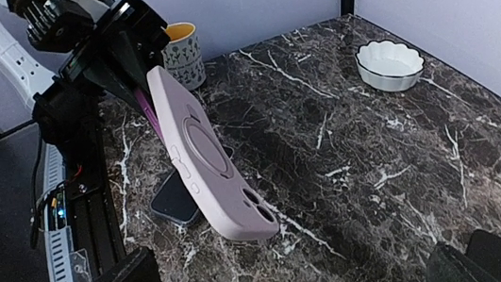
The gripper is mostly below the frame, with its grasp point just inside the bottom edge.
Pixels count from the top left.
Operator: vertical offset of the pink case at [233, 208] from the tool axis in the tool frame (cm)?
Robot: It's 4.9 centimeters down.
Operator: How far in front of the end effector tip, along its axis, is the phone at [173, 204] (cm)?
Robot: 24.8 centimeters or so.
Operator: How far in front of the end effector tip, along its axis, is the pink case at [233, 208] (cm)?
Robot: 7.9 centimeters or so.
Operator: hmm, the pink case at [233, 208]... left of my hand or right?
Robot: Left, as far as I can tell.
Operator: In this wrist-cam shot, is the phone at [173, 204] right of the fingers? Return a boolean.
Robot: False
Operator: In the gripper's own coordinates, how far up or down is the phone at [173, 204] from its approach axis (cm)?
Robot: You'd move 21.1 centimeters down.
